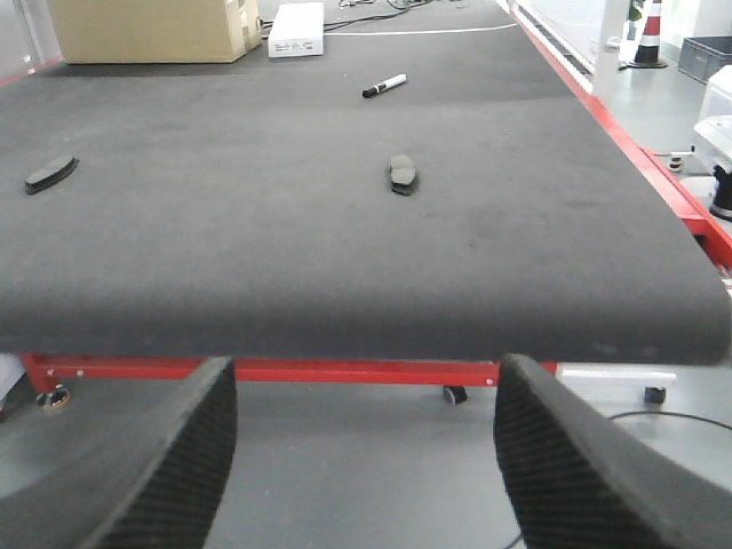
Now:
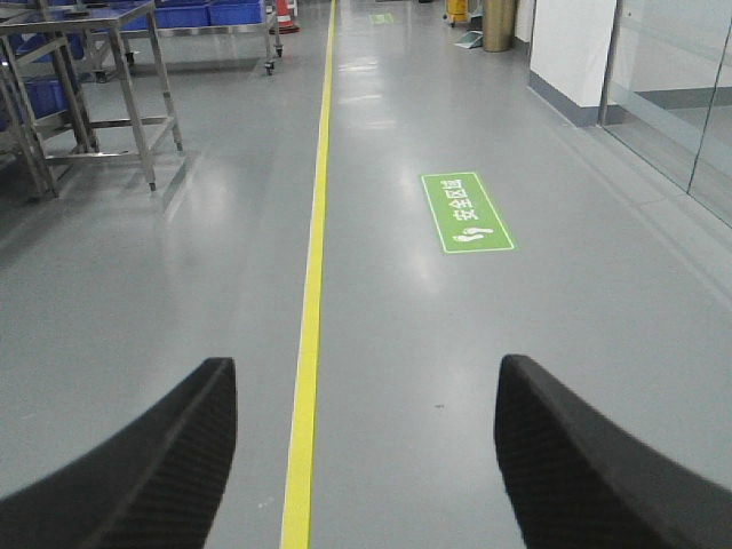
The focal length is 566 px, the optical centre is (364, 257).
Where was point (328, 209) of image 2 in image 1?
hidden
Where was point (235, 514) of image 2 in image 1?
[396, 486]
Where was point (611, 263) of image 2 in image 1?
out of view
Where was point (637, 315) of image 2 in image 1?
out of view
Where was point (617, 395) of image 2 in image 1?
out of view
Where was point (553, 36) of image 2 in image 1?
out of view
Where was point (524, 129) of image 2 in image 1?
out of view
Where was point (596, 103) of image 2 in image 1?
out of view
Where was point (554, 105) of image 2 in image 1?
out of view
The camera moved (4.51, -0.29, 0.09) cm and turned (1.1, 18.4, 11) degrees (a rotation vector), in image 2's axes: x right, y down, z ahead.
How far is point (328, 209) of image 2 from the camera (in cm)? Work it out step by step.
Match in image 1: hidden, so can't triangulate
Estimated depth ≈ 247.5 cm
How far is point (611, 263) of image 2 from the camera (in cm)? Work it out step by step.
Match in image 1: out of view, so can't triangulate
Estimated depth ≈ 199.3 cm
